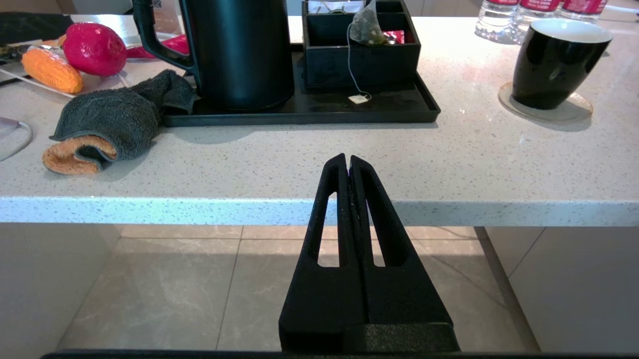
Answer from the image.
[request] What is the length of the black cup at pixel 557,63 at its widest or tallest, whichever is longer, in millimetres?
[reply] The span of the black cup at pixel 557,63 along its longest direction is 123 mm.
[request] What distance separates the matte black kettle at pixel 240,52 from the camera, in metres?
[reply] The camera sees the matte black kettle at pixel 240,52 at a depth of 0.385 m.
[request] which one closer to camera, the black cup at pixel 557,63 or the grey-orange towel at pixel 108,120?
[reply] Between the black cup at pixel 557,63 and the grey-orange towel at pixel 108,120, the one closer to the camera is the grey-orange towel.
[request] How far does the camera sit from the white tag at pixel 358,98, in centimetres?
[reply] The white tag at pixel 358,98 sits 46.0 cm from the camera.
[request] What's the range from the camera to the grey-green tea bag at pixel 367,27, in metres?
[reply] From the lens, the grey-green tea bag at pixel 367,27 is about 0.434 m away.
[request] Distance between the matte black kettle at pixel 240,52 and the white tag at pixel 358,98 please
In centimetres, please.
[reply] Straight-line distance, the matte black kettle at pixel 240,52 to the white tag at pixel 358,98: 17.1 cm.
